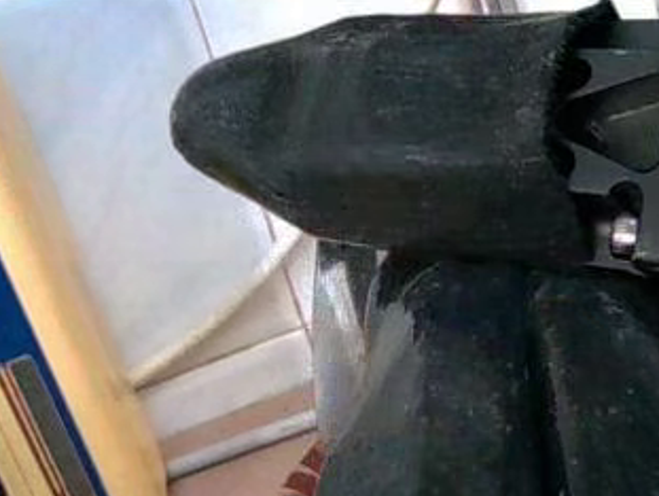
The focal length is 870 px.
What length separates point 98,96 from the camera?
49.1 centimetres

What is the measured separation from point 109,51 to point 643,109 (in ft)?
1.465

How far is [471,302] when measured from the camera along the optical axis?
7.8 cm

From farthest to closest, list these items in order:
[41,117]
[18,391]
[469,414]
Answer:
[41,117]
[18,391]
[469,414]

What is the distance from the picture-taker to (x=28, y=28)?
481 millimetres

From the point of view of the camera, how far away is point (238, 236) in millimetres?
514

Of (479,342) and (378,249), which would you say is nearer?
(479,342)

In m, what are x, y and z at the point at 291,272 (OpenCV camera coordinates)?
(-0.021, 0.014, 0.522)

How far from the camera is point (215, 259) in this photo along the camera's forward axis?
51.2 centimetres

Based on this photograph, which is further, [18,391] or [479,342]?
[18,391]

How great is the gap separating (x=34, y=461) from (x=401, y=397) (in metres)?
0.310

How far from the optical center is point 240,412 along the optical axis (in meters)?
0.518

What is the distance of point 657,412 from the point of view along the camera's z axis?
2.51 inches

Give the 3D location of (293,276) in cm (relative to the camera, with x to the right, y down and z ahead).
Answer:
(-2.0, 1.7, 52.2)

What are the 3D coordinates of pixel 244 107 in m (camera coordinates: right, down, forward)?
(-0.011, -0.018, 0.111)

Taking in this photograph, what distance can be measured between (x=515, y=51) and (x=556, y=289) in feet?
0.083

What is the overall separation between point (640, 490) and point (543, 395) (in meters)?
0.012

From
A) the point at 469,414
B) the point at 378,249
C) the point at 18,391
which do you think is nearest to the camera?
the point at 469,414

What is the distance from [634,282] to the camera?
80 mm

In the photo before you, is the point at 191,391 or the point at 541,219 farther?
the point at 191,391

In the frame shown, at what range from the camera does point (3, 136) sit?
35.3cm

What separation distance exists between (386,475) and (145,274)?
1.499ft

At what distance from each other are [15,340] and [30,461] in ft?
0.157
